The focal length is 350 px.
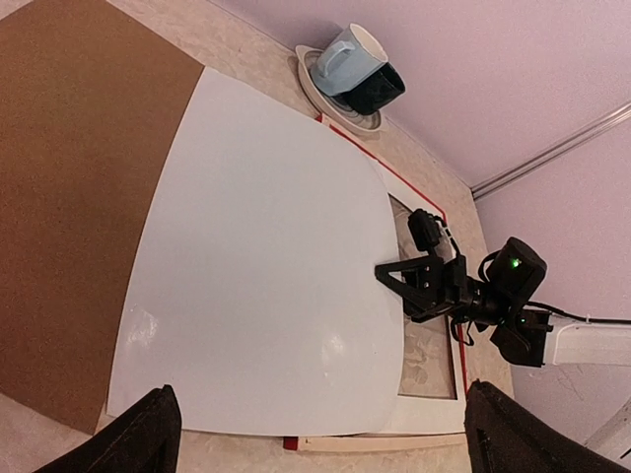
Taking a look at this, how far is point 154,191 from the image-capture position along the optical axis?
0.934 feet

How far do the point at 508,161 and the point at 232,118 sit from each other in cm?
78.1

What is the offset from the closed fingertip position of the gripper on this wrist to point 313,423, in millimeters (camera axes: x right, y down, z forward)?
(-5, 124, 201)

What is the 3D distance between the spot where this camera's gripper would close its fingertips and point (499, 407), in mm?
51

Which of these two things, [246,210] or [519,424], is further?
[246,210]

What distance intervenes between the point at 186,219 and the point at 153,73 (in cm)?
18.0

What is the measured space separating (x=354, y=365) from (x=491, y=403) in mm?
294

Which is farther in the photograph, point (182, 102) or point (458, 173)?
point (458, 173)

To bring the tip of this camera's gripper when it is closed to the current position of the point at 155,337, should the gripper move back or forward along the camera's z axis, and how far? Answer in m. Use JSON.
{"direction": "forward", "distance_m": 0.146}

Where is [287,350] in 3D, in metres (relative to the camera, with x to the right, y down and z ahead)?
(-0.027, 0.106, 0.316)

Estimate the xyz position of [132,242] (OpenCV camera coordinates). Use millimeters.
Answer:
(-148, 5, 254)

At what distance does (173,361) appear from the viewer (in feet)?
0.79

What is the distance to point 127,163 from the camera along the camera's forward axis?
10.83 inches

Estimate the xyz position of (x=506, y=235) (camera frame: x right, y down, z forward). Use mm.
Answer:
(522, -6, 863)

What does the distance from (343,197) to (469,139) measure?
51.3 cm

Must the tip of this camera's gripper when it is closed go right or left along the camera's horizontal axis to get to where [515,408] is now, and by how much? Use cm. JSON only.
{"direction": "right", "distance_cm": 4.9}

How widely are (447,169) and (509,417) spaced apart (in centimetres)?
84.1

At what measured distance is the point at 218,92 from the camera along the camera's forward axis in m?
0.39

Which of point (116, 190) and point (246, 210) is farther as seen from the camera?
point (246, 210)

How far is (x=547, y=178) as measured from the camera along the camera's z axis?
80.3 centimetres

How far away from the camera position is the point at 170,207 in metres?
0.29

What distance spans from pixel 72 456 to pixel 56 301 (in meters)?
0.19

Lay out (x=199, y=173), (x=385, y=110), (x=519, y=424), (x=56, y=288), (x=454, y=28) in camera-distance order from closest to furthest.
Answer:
(x=519, y=424) < (x=56, y=288) < (x=199, y=173) < (x=454, y=28) < (x=385, y=110)

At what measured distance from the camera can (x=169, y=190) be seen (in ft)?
0.97

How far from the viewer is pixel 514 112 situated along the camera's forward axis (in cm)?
69.9

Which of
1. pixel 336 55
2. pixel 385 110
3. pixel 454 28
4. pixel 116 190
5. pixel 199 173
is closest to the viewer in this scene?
pixel 116 190

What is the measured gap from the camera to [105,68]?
0.943ft
